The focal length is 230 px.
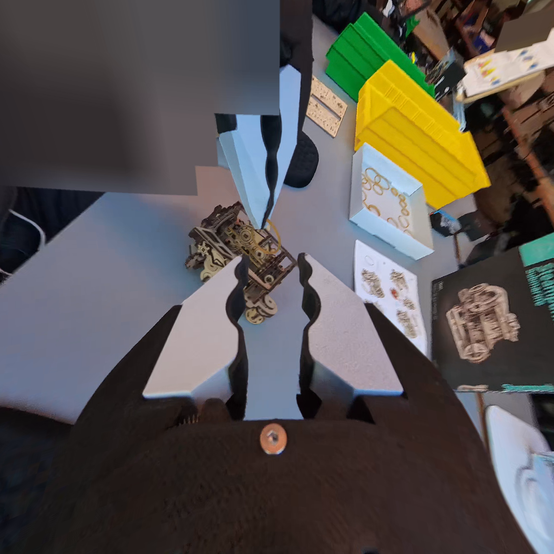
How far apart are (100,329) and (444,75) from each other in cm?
129.9

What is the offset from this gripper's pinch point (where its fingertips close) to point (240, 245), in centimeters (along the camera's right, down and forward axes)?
(-3.0, -1.3, 4.3)

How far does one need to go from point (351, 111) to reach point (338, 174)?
0.27m

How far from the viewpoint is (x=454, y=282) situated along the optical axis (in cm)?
39.4

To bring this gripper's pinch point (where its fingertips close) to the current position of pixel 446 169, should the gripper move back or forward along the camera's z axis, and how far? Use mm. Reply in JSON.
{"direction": "forward", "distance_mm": 324}

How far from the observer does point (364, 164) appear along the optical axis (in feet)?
1.60

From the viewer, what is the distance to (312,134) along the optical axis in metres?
0.44

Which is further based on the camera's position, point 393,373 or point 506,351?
point 506,351

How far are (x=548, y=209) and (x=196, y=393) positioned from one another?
2373 mm

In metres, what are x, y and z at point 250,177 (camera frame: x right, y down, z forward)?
(-0.017, -0.062, 0.144)

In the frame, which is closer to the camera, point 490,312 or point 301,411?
point 301,411

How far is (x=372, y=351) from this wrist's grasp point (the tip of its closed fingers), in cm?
9.3

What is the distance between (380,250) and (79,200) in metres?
0.46

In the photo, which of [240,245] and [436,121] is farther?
[436,121]

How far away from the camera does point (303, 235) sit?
32.8 centimetres

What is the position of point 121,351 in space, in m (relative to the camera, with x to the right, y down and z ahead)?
(-0.124, 0.060, 0.185)

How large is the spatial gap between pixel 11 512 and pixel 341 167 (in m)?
0.53

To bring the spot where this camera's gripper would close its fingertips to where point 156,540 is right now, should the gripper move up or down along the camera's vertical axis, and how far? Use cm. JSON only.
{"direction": "down", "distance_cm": 5.6}

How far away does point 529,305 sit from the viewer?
0.28 m

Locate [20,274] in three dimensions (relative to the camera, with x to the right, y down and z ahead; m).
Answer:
(-0.193, -0.002, 0.175)

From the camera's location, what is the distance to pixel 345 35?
20.94 inches

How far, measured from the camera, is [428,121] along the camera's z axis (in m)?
0.58

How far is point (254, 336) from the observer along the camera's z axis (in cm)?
24.1

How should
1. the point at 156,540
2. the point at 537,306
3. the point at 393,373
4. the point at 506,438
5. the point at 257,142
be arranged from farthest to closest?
the point at 506,438
the point at 537,306
the point at 257,142
the point at 393,373
the point at 156,540

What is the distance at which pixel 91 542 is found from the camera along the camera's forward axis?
38mm

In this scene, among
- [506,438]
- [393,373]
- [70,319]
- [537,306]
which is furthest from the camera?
[506,438]

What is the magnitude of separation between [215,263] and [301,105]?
136 millimetres
